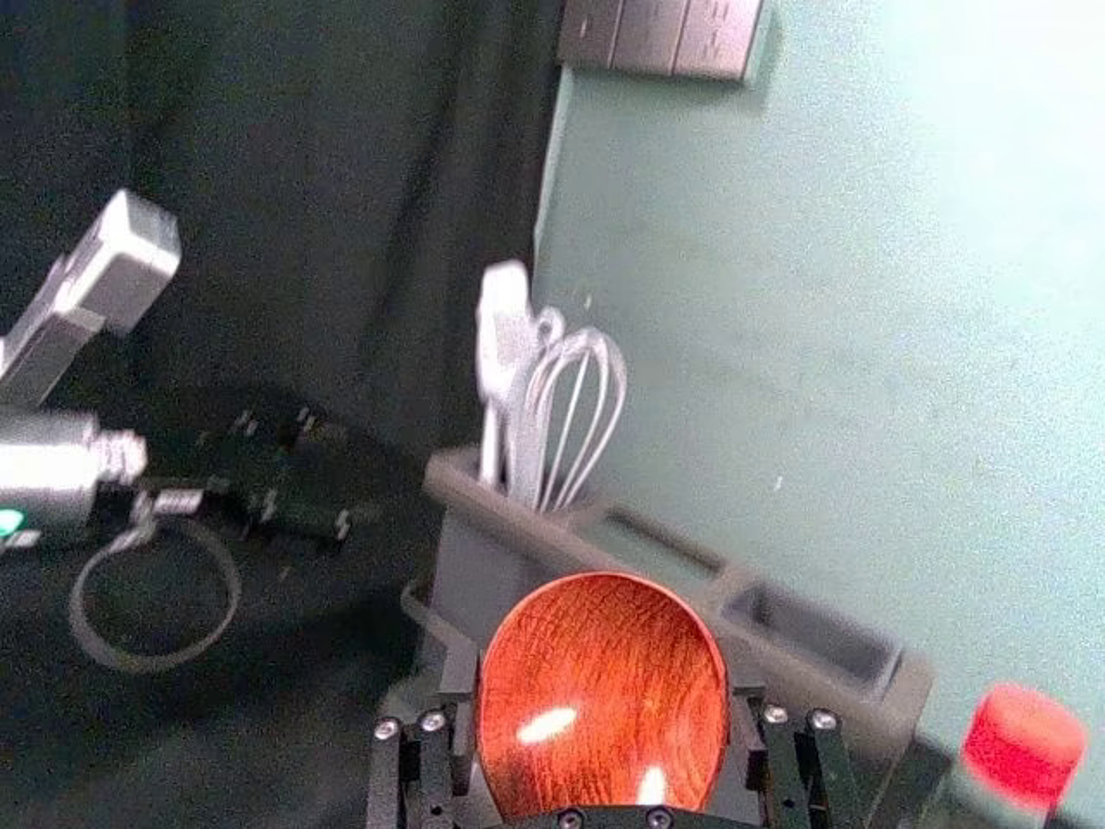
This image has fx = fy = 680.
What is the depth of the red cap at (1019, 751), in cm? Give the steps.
Actual span: about 3.6 cm
Endpoints: (999, 793), (1047, 698)
Span in pixels = sqrt((1047 - 999)^2 + (793 - 698)^2) = 106 px
Depth = focal length * actual span / span in pixels = 680 * 3.6 / 106 = 23.1 cm
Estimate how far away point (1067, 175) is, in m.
0.620
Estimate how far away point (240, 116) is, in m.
0.721
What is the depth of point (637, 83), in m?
0.849
